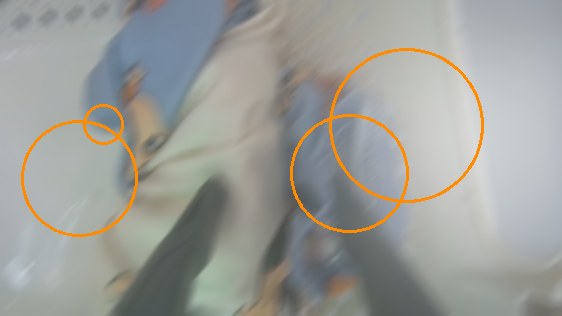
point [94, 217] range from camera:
21.8 cm
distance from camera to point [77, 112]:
20.9 cm
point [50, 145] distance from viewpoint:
21.0 cm
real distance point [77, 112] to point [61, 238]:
9.9 cm
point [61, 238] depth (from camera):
21.3 cm
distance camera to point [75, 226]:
21.5 cm
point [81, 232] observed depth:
21.6 cm
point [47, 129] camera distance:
20.7 cm
